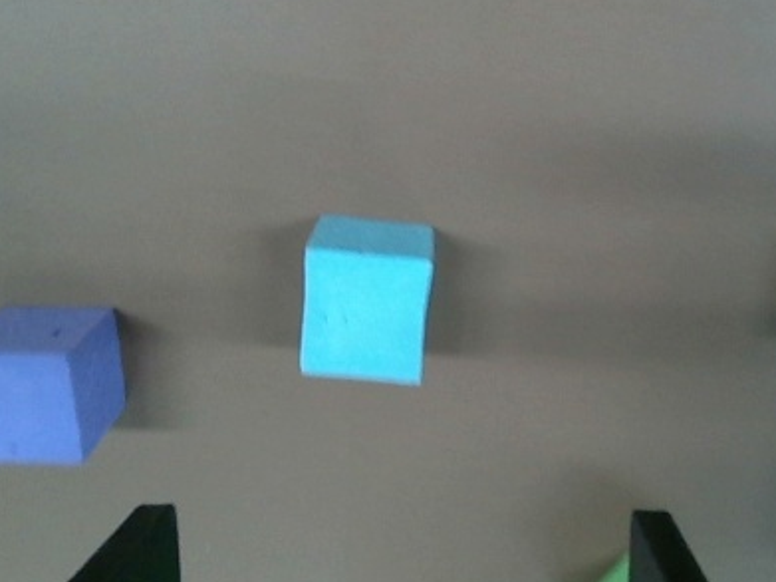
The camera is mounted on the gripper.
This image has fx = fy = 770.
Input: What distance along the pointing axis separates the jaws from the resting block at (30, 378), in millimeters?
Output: 202 mm ahead.
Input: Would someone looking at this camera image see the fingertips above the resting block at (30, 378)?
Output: No.
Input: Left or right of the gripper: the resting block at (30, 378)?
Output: Left.
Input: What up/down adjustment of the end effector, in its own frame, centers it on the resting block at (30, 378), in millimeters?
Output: Move the gripper 26 mm down.
